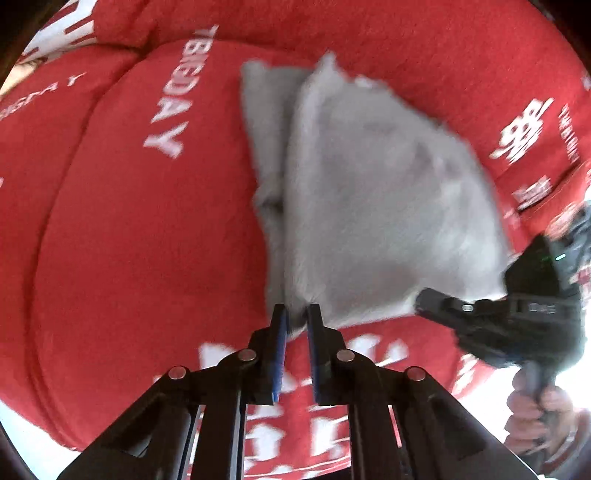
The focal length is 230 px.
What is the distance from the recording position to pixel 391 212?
0.616ft

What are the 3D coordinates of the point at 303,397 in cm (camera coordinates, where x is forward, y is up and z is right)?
(14.3, -10.8, 0.5)

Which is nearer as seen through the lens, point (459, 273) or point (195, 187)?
point (195, 187)

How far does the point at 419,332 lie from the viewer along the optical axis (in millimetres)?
191

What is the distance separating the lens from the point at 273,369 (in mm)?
74

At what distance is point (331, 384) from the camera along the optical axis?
0.068 meters

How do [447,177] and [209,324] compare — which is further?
[447,177]

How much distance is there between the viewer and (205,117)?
16.0 centimetres

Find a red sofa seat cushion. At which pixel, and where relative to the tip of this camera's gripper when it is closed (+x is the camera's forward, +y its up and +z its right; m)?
[140,237], offset (-0.003, 0.044, -0.105)

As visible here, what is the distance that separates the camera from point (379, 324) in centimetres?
17.7

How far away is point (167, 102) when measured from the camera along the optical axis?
153 mm

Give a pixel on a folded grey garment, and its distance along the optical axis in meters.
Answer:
(376,207), 0.182 meters

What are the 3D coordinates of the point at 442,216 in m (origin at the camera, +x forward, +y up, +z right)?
(0.217, 0.039, 0.163)

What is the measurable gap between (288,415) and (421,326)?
0.147 metres

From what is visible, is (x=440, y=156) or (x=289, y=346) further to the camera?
(x=440, y=156)

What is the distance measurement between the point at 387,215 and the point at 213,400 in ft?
0.601

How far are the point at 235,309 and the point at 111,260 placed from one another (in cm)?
9.5

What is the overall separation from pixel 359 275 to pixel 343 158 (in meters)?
0.098

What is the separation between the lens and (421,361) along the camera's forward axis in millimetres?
188

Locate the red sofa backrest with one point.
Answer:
(369, 40)
